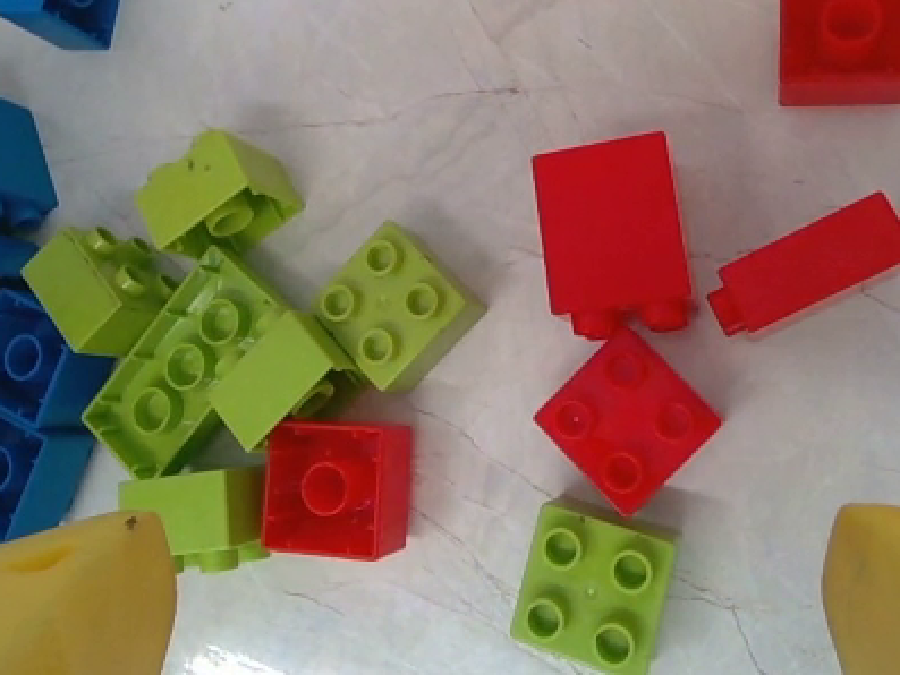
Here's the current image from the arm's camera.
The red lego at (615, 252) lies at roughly 20cm from the camera.
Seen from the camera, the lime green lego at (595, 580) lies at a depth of 20cm.
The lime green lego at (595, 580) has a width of 3cm.
